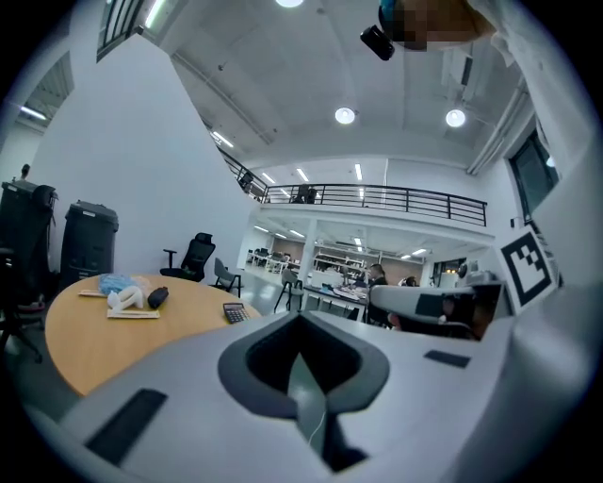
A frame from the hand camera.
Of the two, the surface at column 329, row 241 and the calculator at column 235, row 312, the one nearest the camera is the calculator at column 235, row 312.
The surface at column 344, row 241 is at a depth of 5.84 metres.
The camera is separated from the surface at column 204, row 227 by 2.22 metres.
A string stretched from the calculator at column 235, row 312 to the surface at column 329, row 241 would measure 5.52 metres.
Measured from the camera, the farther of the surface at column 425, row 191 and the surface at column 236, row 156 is the surface at column 236, row 156.
